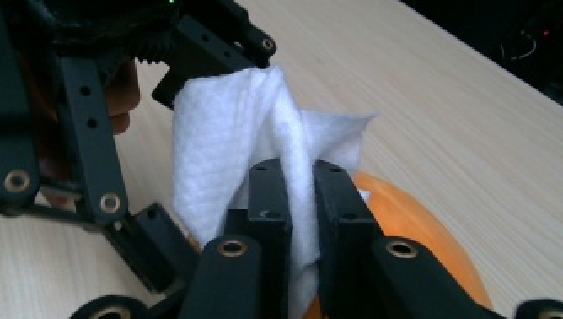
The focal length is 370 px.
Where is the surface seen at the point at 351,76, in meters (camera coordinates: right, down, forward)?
(0.076, -0.091, 0.410)

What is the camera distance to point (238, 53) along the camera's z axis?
0.491ft

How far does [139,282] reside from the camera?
20.1 cm

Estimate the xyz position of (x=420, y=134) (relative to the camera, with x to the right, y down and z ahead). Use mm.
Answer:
(133, -24, 363)

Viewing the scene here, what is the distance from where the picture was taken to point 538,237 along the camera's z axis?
0.989 ft

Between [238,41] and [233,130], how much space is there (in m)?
0.073

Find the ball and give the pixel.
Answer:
(428, 238)

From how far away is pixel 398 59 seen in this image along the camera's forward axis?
0.462 meters

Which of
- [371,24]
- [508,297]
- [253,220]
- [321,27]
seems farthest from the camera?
[371,24]

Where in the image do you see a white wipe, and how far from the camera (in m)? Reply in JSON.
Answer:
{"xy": [226, 144], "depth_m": 0.094}

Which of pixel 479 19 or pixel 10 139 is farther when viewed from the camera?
pixel 479 19

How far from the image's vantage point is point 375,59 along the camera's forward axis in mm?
449

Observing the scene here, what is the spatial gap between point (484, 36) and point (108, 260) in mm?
1645

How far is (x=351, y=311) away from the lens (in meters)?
0.074

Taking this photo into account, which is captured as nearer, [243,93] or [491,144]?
[243,93]

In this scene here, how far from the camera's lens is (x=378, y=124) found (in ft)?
1.179

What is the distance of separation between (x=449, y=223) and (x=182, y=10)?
24.7cm

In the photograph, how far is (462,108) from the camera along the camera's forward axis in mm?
414

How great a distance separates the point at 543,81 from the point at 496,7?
0.334 m
